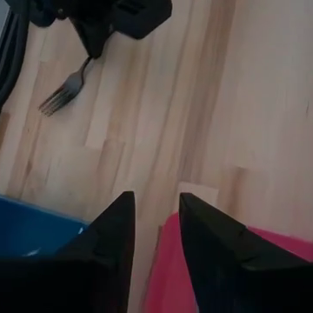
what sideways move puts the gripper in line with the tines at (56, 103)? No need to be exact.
115 millimeters to the left

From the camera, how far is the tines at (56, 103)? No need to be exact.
358 millimeters

